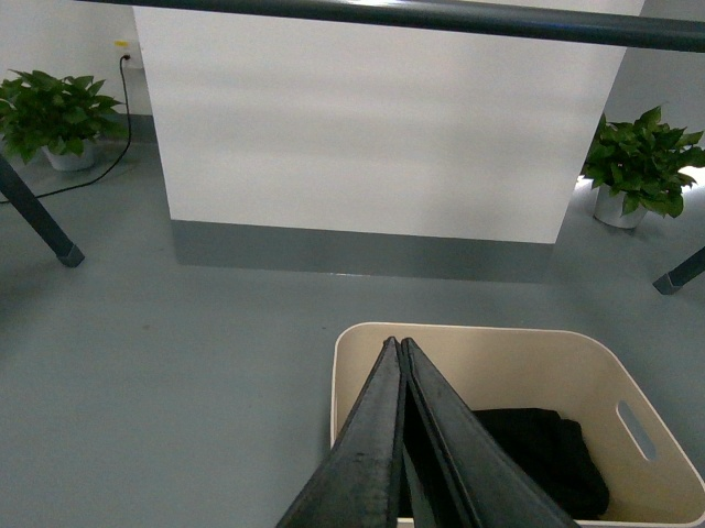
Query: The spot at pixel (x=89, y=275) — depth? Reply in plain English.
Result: Somewhere near 100.5 centimetres.
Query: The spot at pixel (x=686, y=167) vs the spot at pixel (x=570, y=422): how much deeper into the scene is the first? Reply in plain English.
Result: 85.5 centimetres farther.
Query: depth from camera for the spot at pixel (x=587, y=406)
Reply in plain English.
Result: 60.9 centimetres.
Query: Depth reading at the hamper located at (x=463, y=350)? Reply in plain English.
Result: The depth is 59.6 centimetres.
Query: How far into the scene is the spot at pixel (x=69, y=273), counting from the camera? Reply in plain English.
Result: Estimated at 100.9 centimetres.
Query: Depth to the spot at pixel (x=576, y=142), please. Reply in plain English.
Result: That's 89.4 centimetres.
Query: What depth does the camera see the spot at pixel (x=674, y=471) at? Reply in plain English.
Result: Roughly 45.7 centimetres from the viewpoint.
